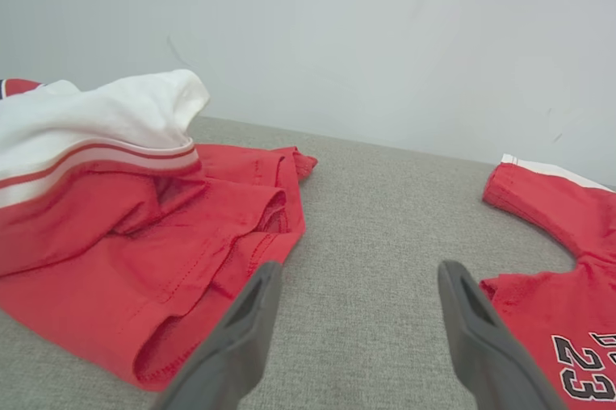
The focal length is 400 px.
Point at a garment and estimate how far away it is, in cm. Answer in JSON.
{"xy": [56, 200], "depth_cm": 19.4}
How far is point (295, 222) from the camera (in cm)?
25.8
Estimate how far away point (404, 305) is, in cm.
22.6
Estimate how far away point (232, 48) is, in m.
0.521
